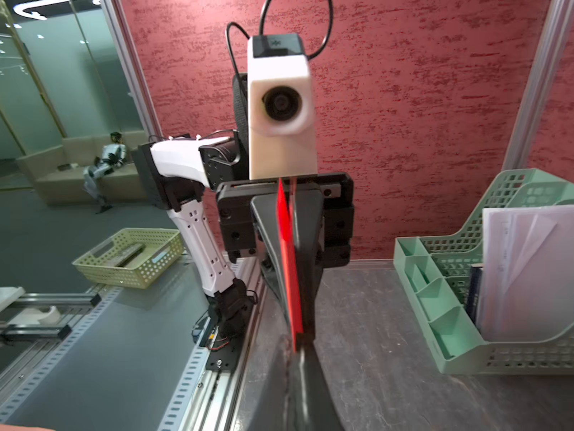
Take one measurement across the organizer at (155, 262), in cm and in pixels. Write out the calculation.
Real size ≈ 32.6 cm
Edges: (78, 257), (176, 259)
Size in the image = √((176 - 78)² + (259 - 257)²) = 98 px
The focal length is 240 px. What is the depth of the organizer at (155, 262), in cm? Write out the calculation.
Distance = focal length · real size / size in the image = 240 · 32.6 / 98 = 79.8 cm
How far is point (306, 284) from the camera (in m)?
0.12
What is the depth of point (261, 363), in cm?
54.6
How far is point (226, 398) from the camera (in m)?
0.49
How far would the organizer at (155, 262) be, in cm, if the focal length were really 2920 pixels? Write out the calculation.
Distance = focal length · real size / size in the image = 2920 · 32.6 / 98 = 971.3 cm
